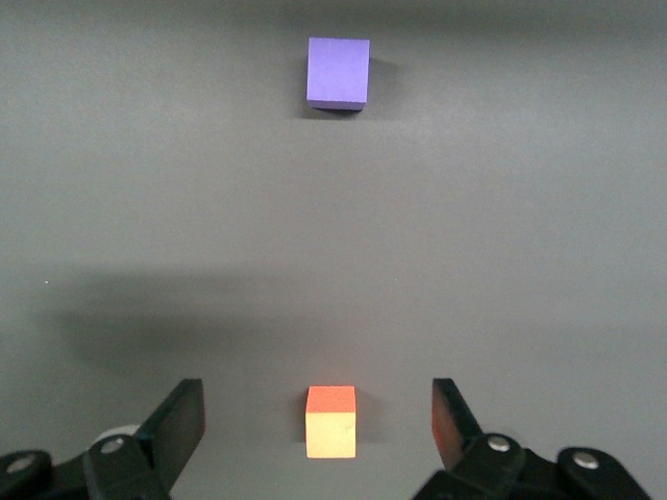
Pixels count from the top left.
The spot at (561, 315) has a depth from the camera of 517 millimetres.
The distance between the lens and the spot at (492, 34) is 450 millimetres.
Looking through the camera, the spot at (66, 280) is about 513 millimetres away.
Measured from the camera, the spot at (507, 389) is 539 millimetres away.
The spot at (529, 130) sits 471 millimetres from the camera.
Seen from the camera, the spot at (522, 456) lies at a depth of 100 millimetres.
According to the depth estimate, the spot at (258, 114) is 469 millimetres from the camera.
